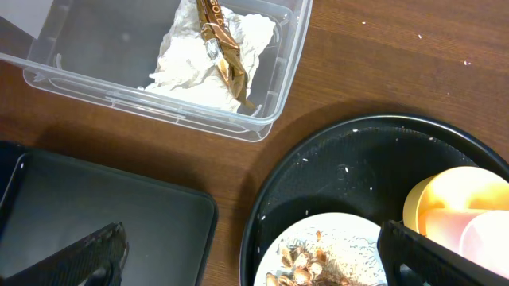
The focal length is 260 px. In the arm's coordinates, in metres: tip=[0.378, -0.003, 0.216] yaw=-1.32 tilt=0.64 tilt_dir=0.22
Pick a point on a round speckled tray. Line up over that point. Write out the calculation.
Round speckled tray: pixel (350, 160)
Where the gripper would land: (250, 204)
Offset right in the image ≈ 0.124 m
Offset up in the image ≈ 0.055 m
Image right, in the arm's axes = (cos(yaw), sin(yaw)) = (cos(-1.32), sin(-1.32)) = (0.248, -0.969)
Image up, in the arm's axes = (-sin(yaw), cos(yaw)) = (0.969, 0.248)
Move = offset right × image right + offset up × image up = 0.124 × (0.248, -0.969) + 0.055 × (0.969, 0.248) = (0.084, -0.107) m
Goal = tip + move = (0.378, -0.003) + (0.084, -0.107) = (0.462, -0.110) m
Distance to move = √(0.084² + (-0.107)²) = 0.136 m
Lined up already (within 0.02 m)? 0.136 ≥ 0.02, so no
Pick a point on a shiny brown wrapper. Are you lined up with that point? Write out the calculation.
Shiny brown wrapper: pixel (223, 51)
Where the gripper would land: (250, 204)
Offset right in the image ≈ -0.033 m
Offset up in the image ≈ 0.175 m
Image right, in the arm's axes = (cos(yaw), sin(yaw)) = (cos(-1.32), sin(-1.32)) = (0.248, -0.969)
Image up, in the arm's axes = (-sin(yaw), cos(yaw)) = (0.969, 0.248)
Move = offset right × image right + offset up × image up = -0.033 × (0.248, -0.969) + 0.175 × (0.969, 0.248) = (0.161, 0.075) m
Goal = tip + move = (0.378, -0.003) + (0.161, 0.075) = (0.539, 0.072) m
Distance to move = √(0.161² + 0.075²) = 0.178 m
Lined up (within 0.02 m)? 0.178 ≥ 0.02, so no
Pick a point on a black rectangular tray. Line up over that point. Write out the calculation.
Black rectangular tray: pixel (104, 210)
Where the gripper would land: (250, 204)
Offset right in the image ≈ -0.175 m
Offset up in the image ≈ -0.008 m
Image right, in the arm's axes = (cos(yaw), sin(yaw)) = (cos(-1.32), sin(-1.32)) = (0.248, -0.969)
Image up, in the arm's axes = (-sin(yaw), cos(yaw)) = (0.969, 0.248)
Move = offset right × image right + offset up × image up = -0.175 × (0.248, -0.969) + (-0.008) × (0.969, 0.248) = (-0.051, 0.168) m
Goal = tip + move = (0.378, -0.003) + (-0.051, 0.168) = (0.327, 0.165) m
Distance to move = √((-0.051)² + 0.168²) = 0.176 m
Lined up already (within 0.02 m)? 0.176 ≥ 0.02, so no
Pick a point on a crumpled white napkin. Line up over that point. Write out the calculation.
Crumpled white napkin: pixel (187, 67)
Where the gripper would land: (250, 204)
Offset right in the image ≈ -0.079 m
Offset up in the image ≈ 0.164 m
Image right, in the arm's axes = (cos(yaw), sin(yaw)) = (cos(-1.32), sin(-1.32)) = (0.248, -0.969)
Image up, in the arm's axes = (-sin(yaw), cos(yaw)) = (0.969, 0.248)
Move = offset right × image right + offset up × image up = -0.079 × (0.248, -0.969) + 0.164 × (0.969, 0.248) = (0.139, 0.117) m
Goal = tip + move = (0.378, -0.003) + (0.139, 0.117) = (0.517, 0.114) m
Distance to move = √(0.139² + 0.117²) = 0.182 m
Lined up already (within 0.02 m)? 0.182 ≥ 0.02, so no
